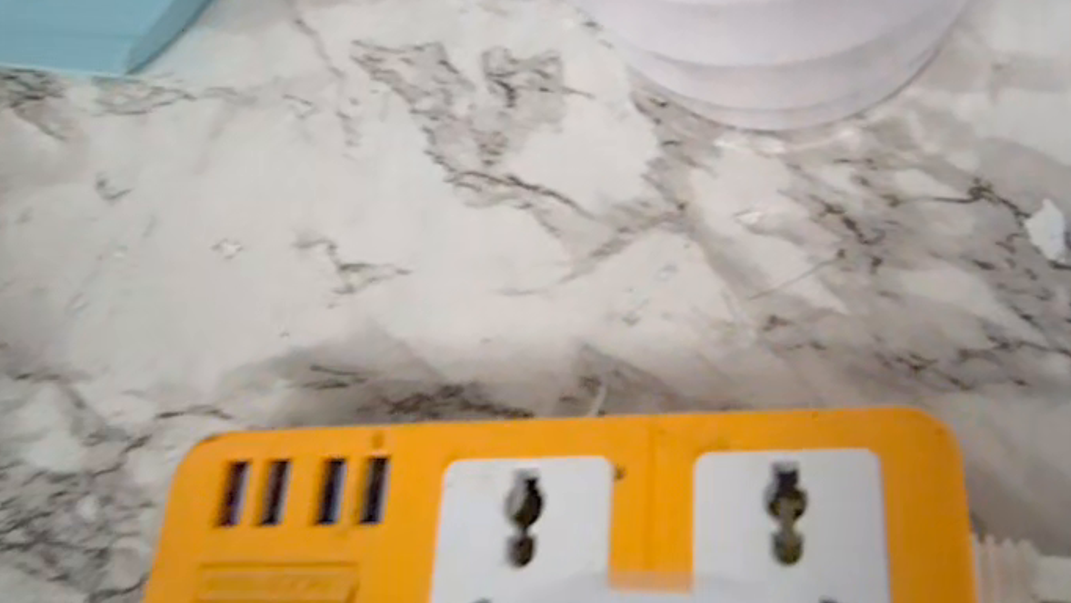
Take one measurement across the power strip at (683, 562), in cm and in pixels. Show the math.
True size ≈ 15.4 cm
Edges: (154, 562), (972, 562)
Size in the image = 972 - 154 = 818 px
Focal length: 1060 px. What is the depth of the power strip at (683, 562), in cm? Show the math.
Depth = focal length * true size / size in the image = 1060 * 15.4 / 818 = 20.0 cm
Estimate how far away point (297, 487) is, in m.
0.209
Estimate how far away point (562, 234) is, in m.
0.258
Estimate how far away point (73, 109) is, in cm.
31.7
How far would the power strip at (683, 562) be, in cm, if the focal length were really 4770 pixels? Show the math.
Depth = focal length * true size / size in the image = 4770 * 15.4 / 818 = 89.8 cm
